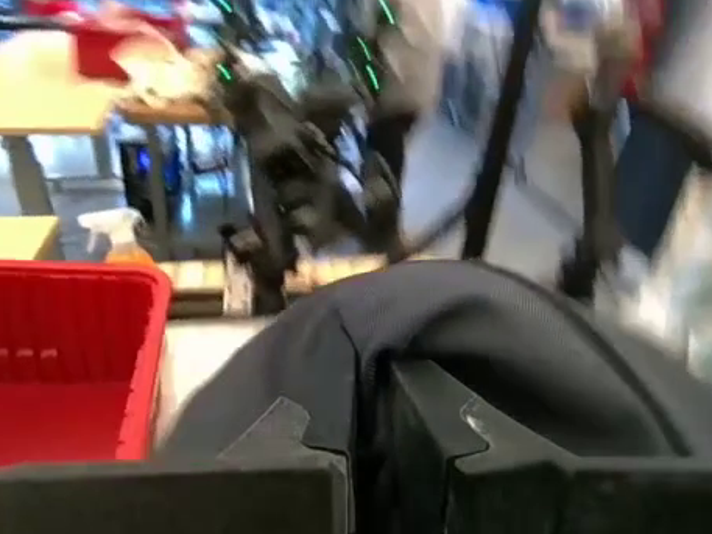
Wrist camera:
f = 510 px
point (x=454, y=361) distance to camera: 10.0 cm.
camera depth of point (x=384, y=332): 9.7 cm.
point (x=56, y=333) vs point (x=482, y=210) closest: Point (x=56, y=333).
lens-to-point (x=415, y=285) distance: 10.5 cm.
